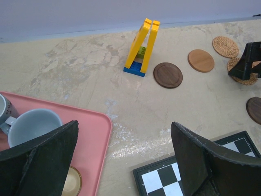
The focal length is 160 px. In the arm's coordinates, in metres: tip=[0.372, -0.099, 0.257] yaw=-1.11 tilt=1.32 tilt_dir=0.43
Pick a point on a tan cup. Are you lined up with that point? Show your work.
Tan cup: at (72, 182)
Spot straight below the gripper: (116, 158)
Gap right in the picture ≈ -0.079 m
Gap up in the picture ≈ -0.048 m
Picture right, in the arm's axes = (cos(yaw), sin(yaw)) = (cos(-1.11), sin(-1.11)) = (0.445, -0.896)
Picture up, in the arm's axes = (-sin(yaw), cos(yaw)) = (0.896, 0.445)
Move = gap right × picture right + gap up × picture up = -0.079 × (0.445, -0.896) + (-0.048) × (0.896, 0.445) = (-0.078, 0.049) m
New position = tip + move = (0.372, -0.099) + (-0.078, 0.049) = (0.294, -0.050) m
Distance to move = √((-0.078)² + 0.049²) = 0.092 m
Lined up (within 0.02 m)? 0.092 ≥ 0.02, so no
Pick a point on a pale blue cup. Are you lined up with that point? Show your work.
Pale blue cup: at (32, 124)
Spot straight below the gripper: (116, 158)
Gap right in the picture ≈ -0.165 m
Gap up in the picture ≈ 0.050 m
Picture right, in the arm's axes = (cos(yaw), sin(yaw)) = (cos(-1.11), sin(-1.11)) = (0.445, -0.896)
Picture up, in the arm's axes = (-sin(yaw), cos(yaw)) = (0.896, 0.445)
Move = gap right × picture right + gap up × picture up = -0.165 × (0.445, -0.896) + 0.050 × (0.896, 0.445) = (-0.029, 0.170) m
New position = tip + move = (0.372, -0.099) + (-0.029, 0.170) = (0.343, 0.071) m
Distance to move = √((-0.029)² + 0.170²) = 0.172 m
Lined up (within 0.02 m)? 0.172 ≥ 0.02, so no
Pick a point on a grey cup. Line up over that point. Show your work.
Grey cup: at (4, 108)
Spot straight below the gripper: (116, 158)
Gap right in the picture ≈ -0.211 m
Gap up in the picture ≈ 0.071 m
Picture right, in the arm's axes = (cos(yaw), sin(yaw)) = (cos(-1.11), sin(-1.11)) = (0.445, -0.896)
Picture up, in the arm's axes = (-sin(yaw), cos(yaw)) = (0.896, 0.445)
Move = gap right × picture right + gap up × picture up = -0.211 × (0.445, -0.896) + 0.071 × (0.896, 0.445) = (-0.030, 0.221) m
New position = tip + move = (0.372, -0.099) + (-0.030, 0.221) = (0.342, 0.122) m
Distance to move = √((-0.030)² + 0.221²) = 0.223 m
Lined up before moving (within 0.02 m)? 0.223 ≥ 0.02, so no
